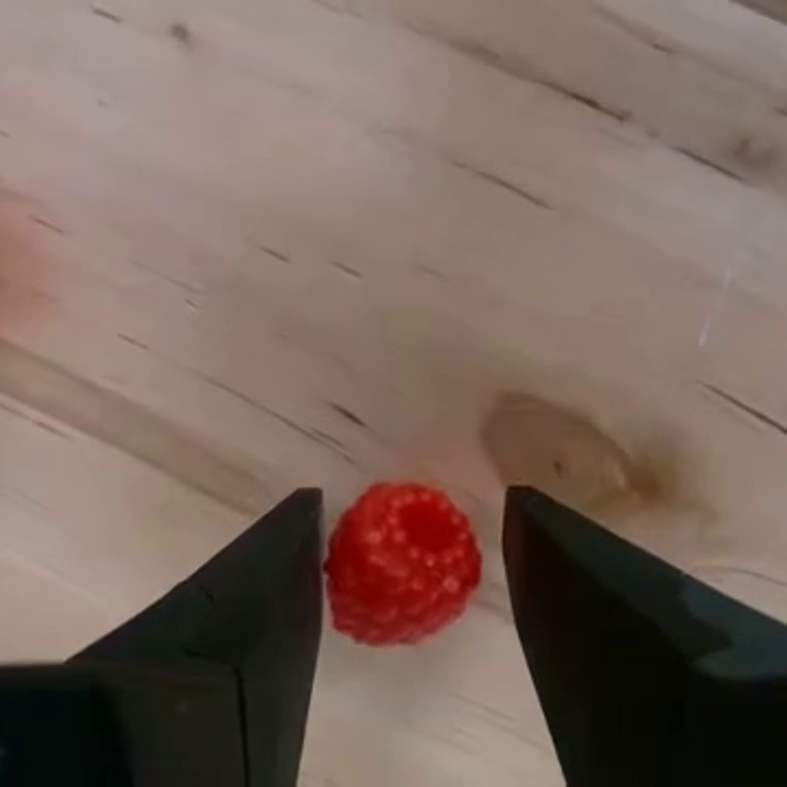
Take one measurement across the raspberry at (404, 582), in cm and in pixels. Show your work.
Real size: about 2.4 cm
Opposite edges: (404, 482), (404, 643)
Size in the image = 643 - 482 = 161 px
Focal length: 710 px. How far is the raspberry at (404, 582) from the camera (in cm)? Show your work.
Distance = focal length * real size / size in the image = 710 * 2.4 / 161 = 10.6 cm
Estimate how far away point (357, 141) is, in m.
0.101
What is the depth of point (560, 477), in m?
0.112
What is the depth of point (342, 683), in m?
0.131
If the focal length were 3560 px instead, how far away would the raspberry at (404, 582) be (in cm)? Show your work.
Distance = focal length * real size / size in the image = 3560 * 2.4 / 161 = 53.1 cm
